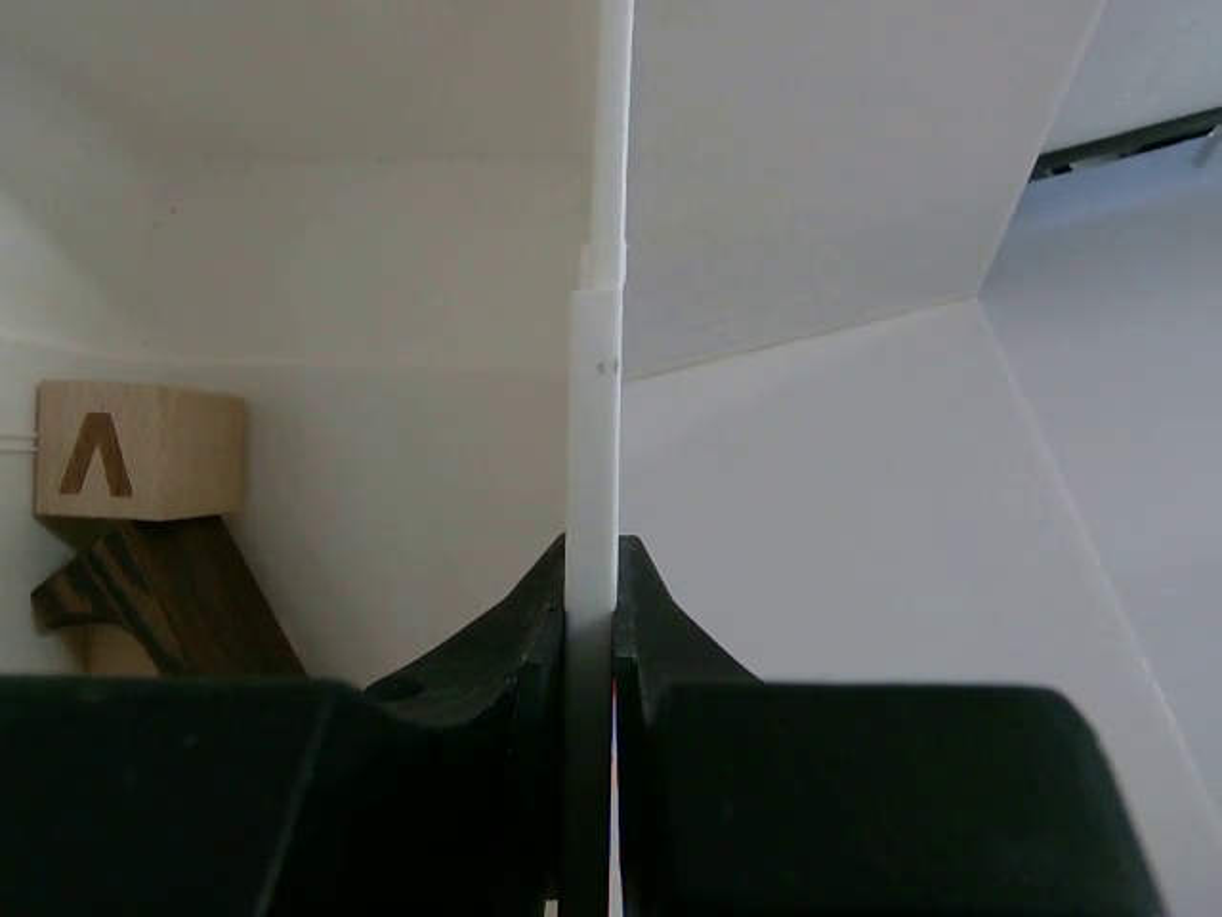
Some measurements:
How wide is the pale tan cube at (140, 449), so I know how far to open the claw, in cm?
3.1cm
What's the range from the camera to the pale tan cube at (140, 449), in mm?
169mm
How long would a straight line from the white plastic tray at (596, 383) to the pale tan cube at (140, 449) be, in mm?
127mm
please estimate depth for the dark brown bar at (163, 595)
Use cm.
16.8cm
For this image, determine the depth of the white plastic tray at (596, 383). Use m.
0.102m
